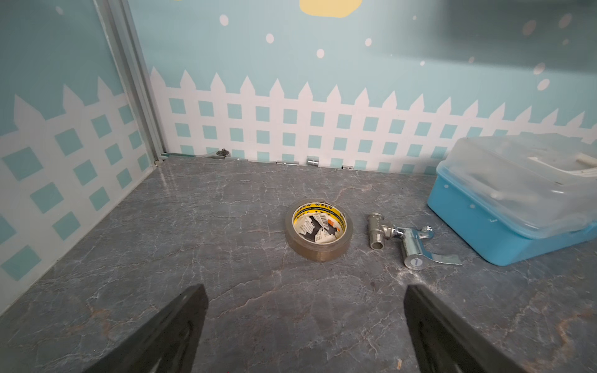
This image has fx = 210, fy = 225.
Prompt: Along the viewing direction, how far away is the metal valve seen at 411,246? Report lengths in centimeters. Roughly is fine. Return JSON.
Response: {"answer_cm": 28}

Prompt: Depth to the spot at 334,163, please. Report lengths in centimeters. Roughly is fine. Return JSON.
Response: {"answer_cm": 52}

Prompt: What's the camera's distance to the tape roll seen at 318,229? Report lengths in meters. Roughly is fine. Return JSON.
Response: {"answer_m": 0.30}

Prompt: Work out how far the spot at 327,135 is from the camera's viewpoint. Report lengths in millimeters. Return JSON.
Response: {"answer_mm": 481}

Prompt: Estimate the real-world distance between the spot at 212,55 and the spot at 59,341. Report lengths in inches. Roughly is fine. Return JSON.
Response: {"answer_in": 16}

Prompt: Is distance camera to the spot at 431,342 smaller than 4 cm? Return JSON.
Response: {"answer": false}

